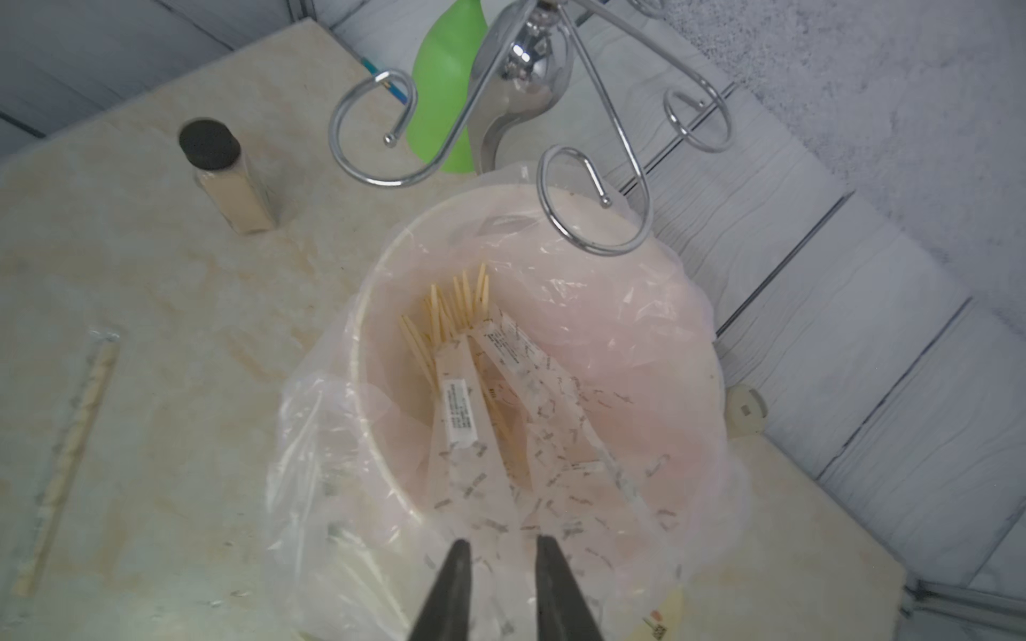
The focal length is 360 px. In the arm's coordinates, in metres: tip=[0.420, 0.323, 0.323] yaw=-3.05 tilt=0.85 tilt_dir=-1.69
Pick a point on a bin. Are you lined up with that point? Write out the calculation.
Bin: pixel (359, 356)
Where the gripper would land if lowered vertically: (474, 522)
Gap right in the image ≈ -0.054 m
Gap up in the image ≈ 0.064 m
Image right, in the arm's axes = (cos(yaw), sin(yaw)) = (cos(-3.05), sin(-3.05)) = (-0.996, -0.091)
Image up, in the arm's axes = (-sin(yaw), cos(yaw)) = (0.091, -0.996)
Move = gap right × image right + gap up × image up = -0.054 × (-0.996, -0.091) + 0.064 × (0.091, -0.996) = (0.060, -0.059) m
Goal = tip + move = (0.420, 0.323) + (0.060, -0.059) = (0.480, 0.264) m
Length of the move = √(0.060² + (-0.059)²) = 0.084 m
Lined up (within 0.02 m)? 0.084 ≥ 0.02, so no
